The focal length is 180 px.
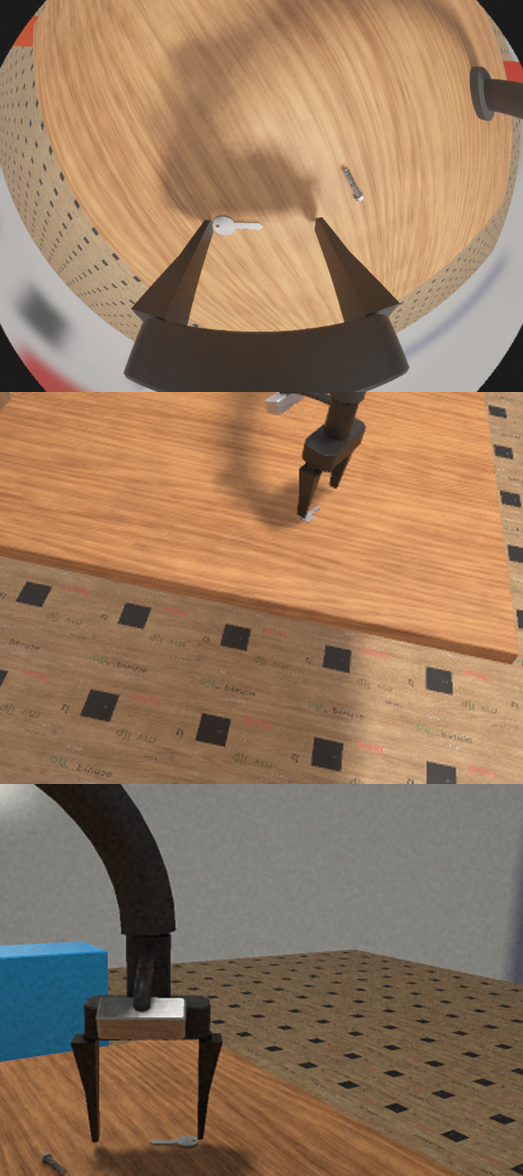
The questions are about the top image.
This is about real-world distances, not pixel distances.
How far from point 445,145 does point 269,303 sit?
339 millimetres

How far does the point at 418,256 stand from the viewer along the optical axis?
216 mm

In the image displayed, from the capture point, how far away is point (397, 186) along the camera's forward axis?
0.164 metres

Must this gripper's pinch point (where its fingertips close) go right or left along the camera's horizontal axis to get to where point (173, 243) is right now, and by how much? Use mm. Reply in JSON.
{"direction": "left", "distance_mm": 106}

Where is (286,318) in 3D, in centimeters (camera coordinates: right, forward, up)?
(4.4, 26.5, -21.3)

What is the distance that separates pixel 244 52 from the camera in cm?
11.5

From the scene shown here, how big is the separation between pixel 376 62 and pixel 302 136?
10.8 cm

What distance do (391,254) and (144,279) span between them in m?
0.384

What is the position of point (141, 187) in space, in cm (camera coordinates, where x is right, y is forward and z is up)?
(-12.8, 16.3, 0.9)

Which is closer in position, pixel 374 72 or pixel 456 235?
pixel 374 72

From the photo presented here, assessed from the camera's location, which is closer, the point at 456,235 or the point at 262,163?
the point at 262,163

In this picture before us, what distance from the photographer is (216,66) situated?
119 millimetres

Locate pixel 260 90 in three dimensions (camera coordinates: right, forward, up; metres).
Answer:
(-0.001, 0.129, 0.085)

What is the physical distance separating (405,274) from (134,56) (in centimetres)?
49.3

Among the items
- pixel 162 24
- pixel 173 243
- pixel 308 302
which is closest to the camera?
pixel 162 24

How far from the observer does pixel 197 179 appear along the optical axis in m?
0.160

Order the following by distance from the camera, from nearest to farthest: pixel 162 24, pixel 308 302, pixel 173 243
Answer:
pixel 162 24
pixel 173 243
pixel 308 302

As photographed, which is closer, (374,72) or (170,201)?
(374,72)

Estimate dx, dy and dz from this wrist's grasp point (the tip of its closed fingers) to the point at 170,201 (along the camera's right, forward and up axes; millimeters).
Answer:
(-96, 1, 22)

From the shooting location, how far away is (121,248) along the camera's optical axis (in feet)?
0.662

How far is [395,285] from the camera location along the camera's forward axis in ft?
0.802

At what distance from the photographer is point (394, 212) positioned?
17.8 centimetres

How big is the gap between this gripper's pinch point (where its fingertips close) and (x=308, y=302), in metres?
0.174

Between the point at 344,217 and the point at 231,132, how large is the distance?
5.58 inches

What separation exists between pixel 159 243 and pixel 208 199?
95mm

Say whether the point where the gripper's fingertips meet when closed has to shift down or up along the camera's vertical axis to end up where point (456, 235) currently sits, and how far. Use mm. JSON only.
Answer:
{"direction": "down", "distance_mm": 53}

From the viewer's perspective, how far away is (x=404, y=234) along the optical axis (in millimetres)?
192
